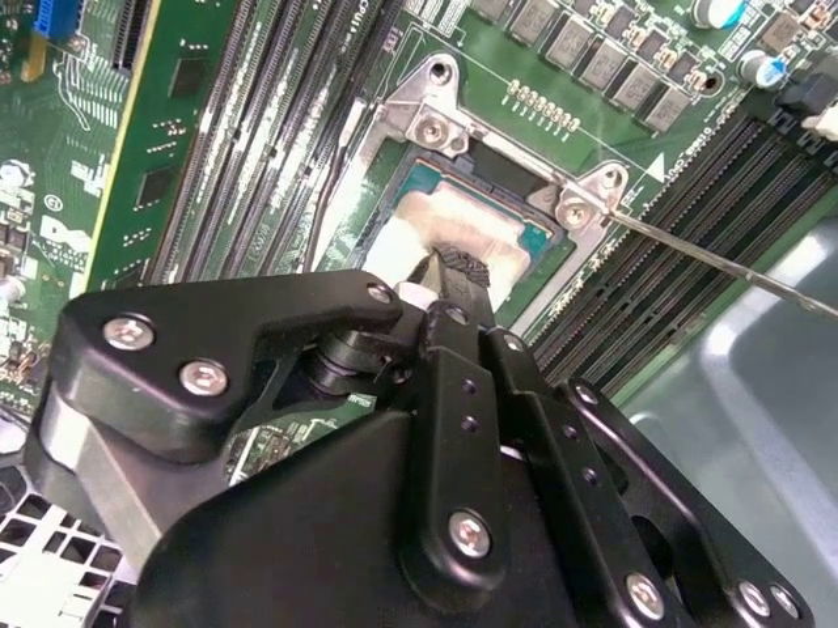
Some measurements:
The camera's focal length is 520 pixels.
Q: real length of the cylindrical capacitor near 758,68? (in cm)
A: 1.1 centimetres
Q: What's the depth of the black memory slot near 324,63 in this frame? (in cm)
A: 12.9 centimetres
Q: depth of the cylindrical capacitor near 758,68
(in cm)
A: 12.3 centimetres
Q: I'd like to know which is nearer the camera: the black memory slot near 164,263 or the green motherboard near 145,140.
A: The green motherboard
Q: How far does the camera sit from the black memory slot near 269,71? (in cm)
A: 13.0 centimetres
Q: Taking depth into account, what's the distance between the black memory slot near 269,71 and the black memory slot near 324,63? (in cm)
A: 1.4 centimetres
